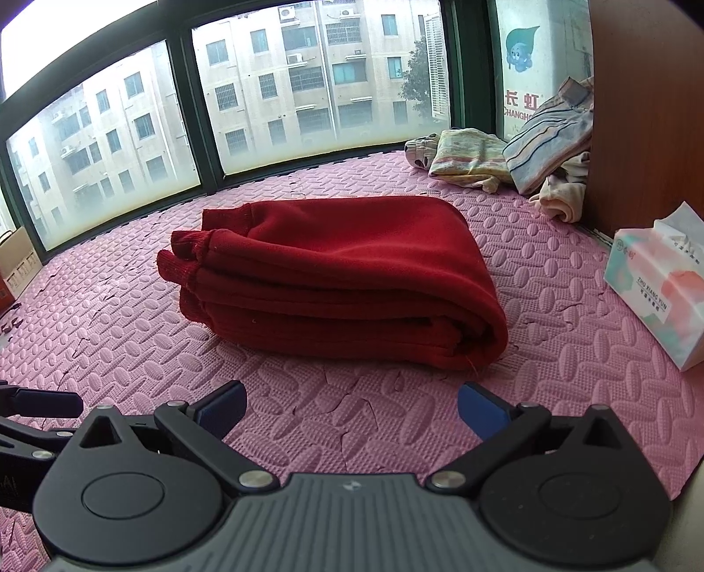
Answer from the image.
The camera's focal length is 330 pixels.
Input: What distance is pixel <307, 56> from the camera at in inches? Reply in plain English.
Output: 21.8 inches, roughly.
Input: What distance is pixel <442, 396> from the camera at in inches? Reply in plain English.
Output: 7.3 inches, roughly.
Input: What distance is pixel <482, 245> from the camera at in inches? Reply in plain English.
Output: 12.4 inches, roughly.
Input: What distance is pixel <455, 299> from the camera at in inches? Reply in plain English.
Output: 7.1 inches, roughly.
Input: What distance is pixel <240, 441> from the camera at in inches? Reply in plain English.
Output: 7.1 inches, roughly.
